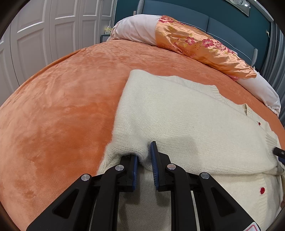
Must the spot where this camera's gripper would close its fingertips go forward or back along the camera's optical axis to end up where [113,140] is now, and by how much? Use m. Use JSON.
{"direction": "back", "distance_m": 0.031}

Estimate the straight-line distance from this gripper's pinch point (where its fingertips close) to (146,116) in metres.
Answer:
0.04

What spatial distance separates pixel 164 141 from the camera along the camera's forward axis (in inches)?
4.52

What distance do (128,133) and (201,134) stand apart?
3.52 inches

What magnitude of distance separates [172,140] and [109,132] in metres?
0.07

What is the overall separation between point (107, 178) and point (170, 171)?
4.4 cm

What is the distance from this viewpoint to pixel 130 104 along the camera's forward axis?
0.13m

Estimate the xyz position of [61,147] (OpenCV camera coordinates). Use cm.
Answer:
(-9.1, 3.2, 9.6)

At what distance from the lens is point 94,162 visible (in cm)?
9.7

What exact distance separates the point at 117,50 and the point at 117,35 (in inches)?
16.07

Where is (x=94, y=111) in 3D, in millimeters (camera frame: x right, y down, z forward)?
(-67, -10, 141)

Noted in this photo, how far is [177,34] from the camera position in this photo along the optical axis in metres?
0.50

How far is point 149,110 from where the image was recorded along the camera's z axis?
0.449 ft

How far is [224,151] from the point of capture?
10.9 cm

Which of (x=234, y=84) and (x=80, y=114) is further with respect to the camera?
(x=234, y=84)

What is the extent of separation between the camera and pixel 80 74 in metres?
0.21

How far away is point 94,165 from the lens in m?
0.09

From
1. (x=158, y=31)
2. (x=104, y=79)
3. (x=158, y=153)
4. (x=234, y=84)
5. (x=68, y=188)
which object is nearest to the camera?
(x=68, y=188)

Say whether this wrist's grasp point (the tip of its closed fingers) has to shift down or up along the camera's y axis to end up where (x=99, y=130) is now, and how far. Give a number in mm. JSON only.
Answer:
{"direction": "up", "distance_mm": 22}

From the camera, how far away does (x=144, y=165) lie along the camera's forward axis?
0.326ft

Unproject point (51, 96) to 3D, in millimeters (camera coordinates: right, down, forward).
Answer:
(-167, -43, 146)

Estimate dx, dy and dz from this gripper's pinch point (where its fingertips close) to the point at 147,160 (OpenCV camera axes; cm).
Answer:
(0.4, 0.4, -3.1)

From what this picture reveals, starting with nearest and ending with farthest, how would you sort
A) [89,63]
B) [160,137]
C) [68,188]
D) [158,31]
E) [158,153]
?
[68,188], [158,153], [160,137], [89,63], [158,31]

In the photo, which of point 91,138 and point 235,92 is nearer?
point 91,138

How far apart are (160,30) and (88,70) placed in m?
0.57

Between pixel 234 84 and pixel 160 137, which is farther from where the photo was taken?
pixel 234 84

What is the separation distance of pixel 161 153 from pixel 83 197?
72 mm
